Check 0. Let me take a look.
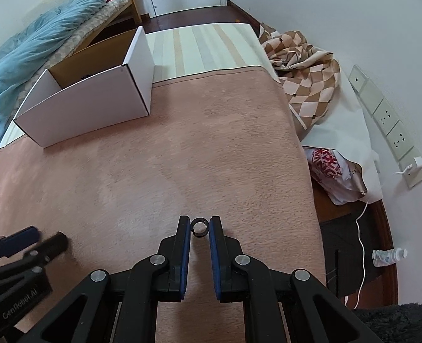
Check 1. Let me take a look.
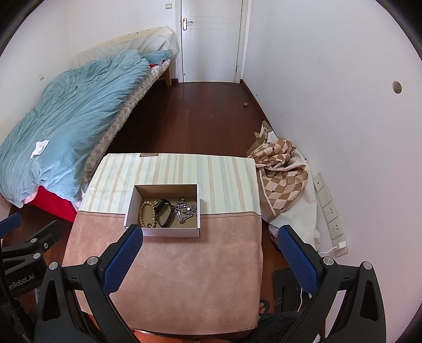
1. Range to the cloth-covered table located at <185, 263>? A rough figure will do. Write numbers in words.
Three hundred fifty-two millimetres.
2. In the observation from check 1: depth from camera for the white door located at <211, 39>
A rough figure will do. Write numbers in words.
One thousand five hundred seventy-five millimetres.
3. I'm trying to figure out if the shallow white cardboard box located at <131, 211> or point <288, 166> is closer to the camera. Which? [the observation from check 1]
The shallow white cardboard box located at <131, 211>.
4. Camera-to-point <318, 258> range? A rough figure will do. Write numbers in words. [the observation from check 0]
One hundred twenty-one millimetres.
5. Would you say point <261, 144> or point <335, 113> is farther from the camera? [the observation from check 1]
Point <261, 144>.
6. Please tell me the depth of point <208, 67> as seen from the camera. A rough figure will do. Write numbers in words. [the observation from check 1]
One thousand nine hundred forty-six millimetres.
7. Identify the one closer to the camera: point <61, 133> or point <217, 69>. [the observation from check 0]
Point <61, 133>.
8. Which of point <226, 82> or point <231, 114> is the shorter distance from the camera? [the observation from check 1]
Point <231, 114>.
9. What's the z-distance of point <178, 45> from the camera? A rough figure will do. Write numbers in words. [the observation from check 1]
One thousand six hundred eight millimetres.
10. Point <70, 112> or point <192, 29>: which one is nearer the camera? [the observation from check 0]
Point <70, 112>.
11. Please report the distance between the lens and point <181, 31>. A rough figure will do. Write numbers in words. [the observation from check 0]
Three hundred twenty millimetres.
